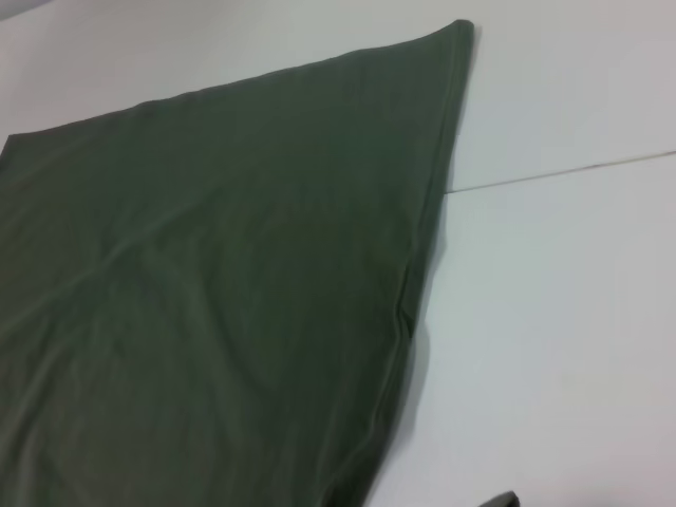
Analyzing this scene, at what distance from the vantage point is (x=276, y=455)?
1.066 ft

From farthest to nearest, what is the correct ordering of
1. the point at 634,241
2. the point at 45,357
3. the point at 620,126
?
1. the point at 45,357
2. the point at 620,126
3. the point at 634,241

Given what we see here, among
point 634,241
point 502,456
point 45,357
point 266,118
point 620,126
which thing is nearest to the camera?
point 502,456

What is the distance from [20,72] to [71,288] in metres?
0.53

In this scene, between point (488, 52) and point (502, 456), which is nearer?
point (502, 456)

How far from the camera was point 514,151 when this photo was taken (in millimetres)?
406

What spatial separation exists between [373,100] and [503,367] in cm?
26.6

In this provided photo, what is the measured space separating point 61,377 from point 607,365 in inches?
13.38

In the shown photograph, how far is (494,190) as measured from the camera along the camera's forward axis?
39.1 cm

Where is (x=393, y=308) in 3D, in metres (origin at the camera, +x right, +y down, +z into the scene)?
(0.028, 0.029, 0.357)

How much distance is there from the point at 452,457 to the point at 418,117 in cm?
26.0

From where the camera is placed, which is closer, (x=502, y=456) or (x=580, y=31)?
(x=502, y=456)

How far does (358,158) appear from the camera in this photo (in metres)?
0.46

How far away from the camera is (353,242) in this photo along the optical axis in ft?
1.34

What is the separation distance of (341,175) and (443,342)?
170mm

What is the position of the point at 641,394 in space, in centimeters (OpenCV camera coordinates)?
(12.8, 5.9, 27.7)

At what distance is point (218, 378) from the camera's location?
0.38 m

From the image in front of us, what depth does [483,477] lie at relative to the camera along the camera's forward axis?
281mm

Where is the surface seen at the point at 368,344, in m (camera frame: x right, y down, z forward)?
(0.013, 0.048, 0.347)

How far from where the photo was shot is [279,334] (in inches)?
14.91

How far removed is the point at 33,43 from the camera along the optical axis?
0.94 metres

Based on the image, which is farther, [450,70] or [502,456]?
[450,70]

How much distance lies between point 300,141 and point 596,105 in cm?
21.8
